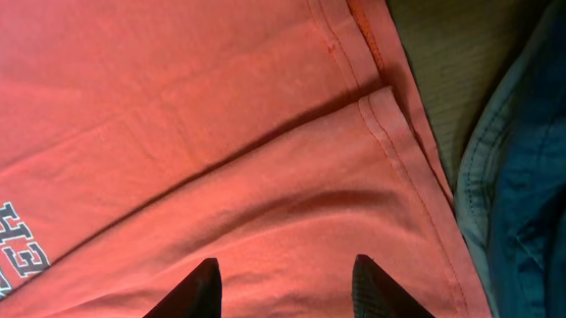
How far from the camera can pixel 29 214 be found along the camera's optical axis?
0.961 ft

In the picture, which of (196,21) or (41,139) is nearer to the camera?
(196,21)

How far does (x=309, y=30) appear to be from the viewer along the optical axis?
18.2cm

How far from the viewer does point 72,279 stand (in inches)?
12.00

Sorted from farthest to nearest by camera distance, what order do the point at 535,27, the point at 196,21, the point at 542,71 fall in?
the point at 196,21, the point at 535,27, the point at 542,71

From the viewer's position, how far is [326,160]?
20.2cm

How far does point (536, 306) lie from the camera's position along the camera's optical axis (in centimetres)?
15.9

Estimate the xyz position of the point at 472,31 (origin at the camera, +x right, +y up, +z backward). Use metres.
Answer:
(0.094, 0.063, -0.162)

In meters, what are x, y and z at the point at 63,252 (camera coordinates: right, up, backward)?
(-0.198, -0.084, -0.297)

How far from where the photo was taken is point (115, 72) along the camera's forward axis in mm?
224

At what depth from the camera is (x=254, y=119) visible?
208 millimetres

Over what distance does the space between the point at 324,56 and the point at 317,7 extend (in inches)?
1.01

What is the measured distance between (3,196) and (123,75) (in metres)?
0.18

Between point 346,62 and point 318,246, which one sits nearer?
point 346,62

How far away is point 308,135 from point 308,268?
0.316 ft

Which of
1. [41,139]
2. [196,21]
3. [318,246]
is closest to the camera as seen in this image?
[196,21]

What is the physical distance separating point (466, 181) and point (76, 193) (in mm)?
282

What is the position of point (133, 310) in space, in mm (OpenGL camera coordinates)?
(-135, -136, -295)

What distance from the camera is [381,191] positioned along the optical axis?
0.648 ft

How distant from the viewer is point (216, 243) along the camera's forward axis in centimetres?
24.5

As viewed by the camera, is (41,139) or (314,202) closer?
(314,202)

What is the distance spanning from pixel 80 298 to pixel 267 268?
0.20 m

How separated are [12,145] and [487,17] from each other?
1.133 feet
